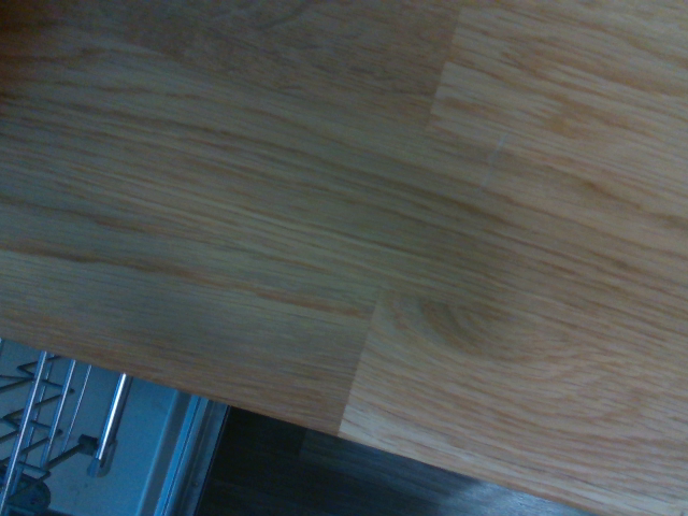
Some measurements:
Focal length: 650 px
Q1. Find the distance between point (151, 49) and the camera.
A1. 0.260 metres

Q2. Length of the straight line joining point (194, 26) and point (410, 111)?
A2. 0.091 metres

Q3. does the camera sit more than 0.2 metres from point (410, 111)
A3. Yes

Q4. dist point (30, 69) to point (151, 49)?
A4. 0.049 metres

